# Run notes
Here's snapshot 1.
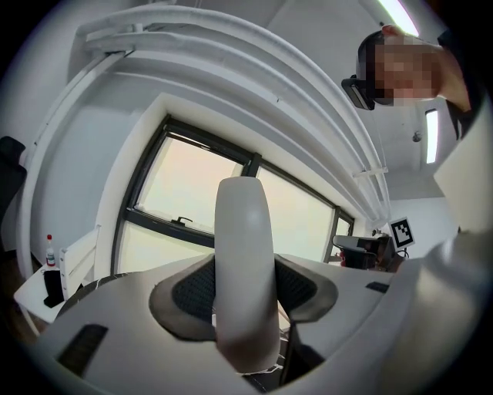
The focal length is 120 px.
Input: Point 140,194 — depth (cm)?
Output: approx. 77.2 cm
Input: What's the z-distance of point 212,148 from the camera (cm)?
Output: approx. 96.6 cm
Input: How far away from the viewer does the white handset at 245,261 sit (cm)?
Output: approx. 8.0 cm
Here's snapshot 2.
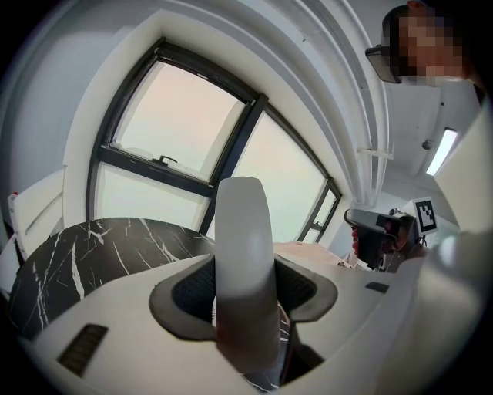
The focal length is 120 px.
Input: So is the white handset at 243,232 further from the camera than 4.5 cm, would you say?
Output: yes
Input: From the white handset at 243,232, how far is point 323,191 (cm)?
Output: approx. 203.4 cm
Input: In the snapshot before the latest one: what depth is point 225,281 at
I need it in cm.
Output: approx. 7.7 cm
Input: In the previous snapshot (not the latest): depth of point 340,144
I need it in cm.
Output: approx. 81.0 cm
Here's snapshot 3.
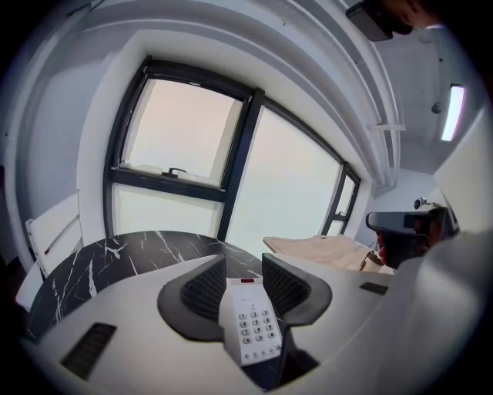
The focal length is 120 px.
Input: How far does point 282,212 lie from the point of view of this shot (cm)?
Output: approx. 122.5 cm
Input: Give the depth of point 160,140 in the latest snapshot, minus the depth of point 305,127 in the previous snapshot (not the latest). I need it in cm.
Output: -24.5 cm
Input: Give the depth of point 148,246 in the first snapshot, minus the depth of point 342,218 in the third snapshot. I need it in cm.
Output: -101.2 cm
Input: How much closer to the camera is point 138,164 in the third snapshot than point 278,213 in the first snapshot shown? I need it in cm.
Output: 60.9 cm
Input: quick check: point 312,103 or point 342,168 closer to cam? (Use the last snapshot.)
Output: point 312,103
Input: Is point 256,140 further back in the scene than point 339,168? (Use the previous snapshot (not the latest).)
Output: no
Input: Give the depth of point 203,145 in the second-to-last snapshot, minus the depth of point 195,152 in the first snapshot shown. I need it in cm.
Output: -17.0 cm
